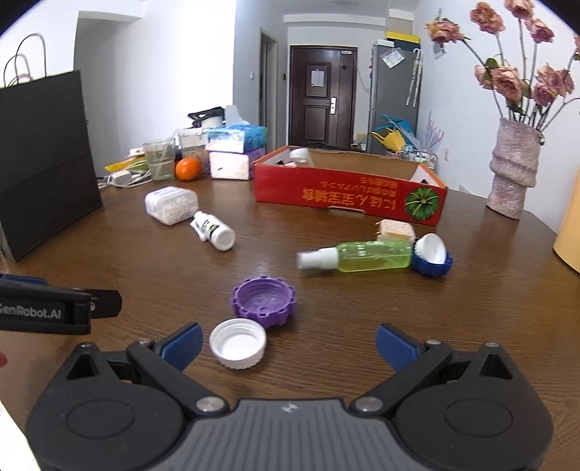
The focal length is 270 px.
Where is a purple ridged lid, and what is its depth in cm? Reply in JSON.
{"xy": [264, 301], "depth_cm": 22.9}
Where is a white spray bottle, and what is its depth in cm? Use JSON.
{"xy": [214, 231], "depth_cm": 31.5}
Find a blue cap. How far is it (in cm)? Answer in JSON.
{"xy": [435, 267], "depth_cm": 27.2}
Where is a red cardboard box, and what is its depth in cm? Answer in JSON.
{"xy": [348, 196], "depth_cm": 42.2}
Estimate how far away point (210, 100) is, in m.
2.455
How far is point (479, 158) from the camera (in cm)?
111.0
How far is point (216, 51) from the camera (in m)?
2.134
